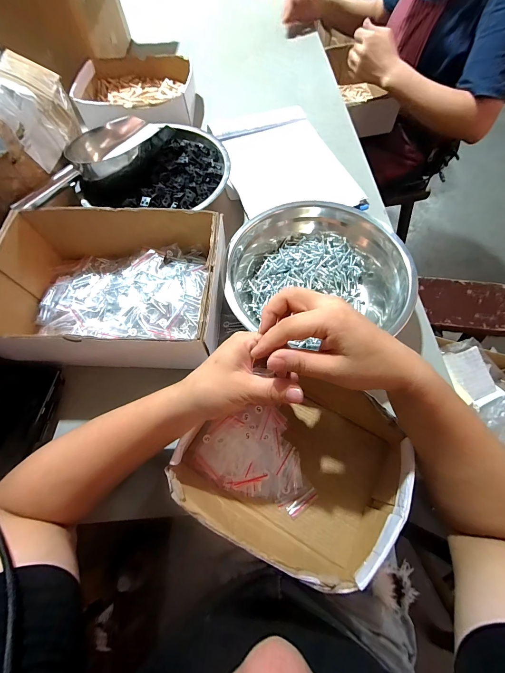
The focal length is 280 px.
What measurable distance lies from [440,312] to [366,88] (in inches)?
28.53

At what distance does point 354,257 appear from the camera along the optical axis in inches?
17.38

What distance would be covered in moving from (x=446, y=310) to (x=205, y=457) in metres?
0.75

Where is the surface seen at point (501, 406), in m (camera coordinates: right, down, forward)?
(0.552, 0.155, 0.620)

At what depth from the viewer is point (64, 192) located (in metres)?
0.43

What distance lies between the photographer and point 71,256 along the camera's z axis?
18.69 inches

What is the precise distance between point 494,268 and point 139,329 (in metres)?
1.74

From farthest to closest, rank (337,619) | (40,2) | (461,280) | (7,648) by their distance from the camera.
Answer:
(461,280)
(40,2)
(337,619)
(7,648)

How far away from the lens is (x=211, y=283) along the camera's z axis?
334 mm

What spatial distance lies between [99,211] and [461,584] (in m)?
0.58

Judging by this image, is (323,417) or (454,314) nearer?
(323,417)

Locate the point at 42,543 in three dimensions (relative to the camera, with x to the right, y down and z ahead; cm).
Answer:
(-17.8, 17.6, 23.7)

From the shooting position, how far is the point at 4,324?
14.10 inches

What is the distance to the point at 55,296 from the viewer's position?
419mm

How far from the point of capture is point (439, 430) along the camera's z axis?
9.67 inches

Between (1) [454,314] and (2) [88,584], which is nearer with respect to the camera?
(2) [88,584]

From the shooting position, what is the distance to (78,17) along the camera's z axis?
566 millimetres

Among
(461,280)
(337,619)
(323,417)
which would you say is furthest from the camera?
(461,280)

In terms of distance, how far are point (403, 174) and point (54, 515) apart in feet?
3.73

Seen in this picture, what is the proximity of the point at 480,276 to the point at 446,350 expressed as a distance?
1.10 meters

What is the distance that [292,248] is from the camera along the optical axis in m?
0.44

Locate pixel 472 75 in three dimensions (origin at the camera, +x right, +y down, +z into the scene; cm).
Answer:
(45.4, -53.7, 57.7)

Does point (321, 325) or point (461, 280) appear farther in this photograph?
point (461, 280)
